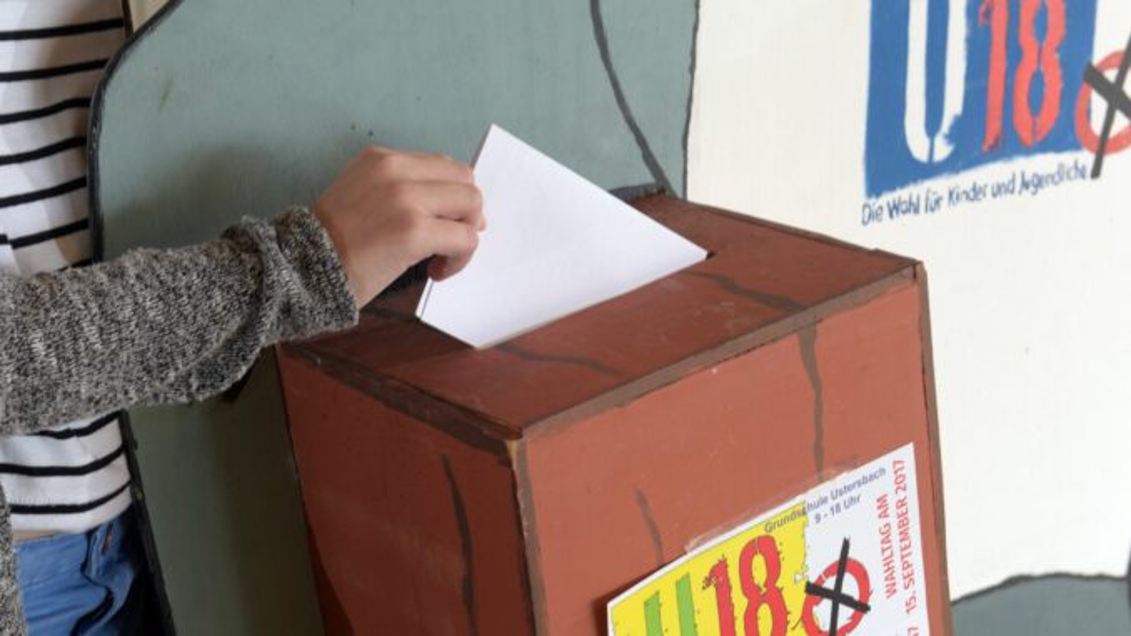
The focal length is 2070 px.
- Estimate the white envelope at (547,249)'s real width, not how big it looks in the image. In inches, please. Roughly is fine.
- 5 inches
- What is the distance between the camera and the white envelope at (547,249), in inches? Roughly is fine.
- 46 inches
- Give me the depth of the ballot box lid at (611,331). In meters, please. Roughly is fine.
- 1.14 meters
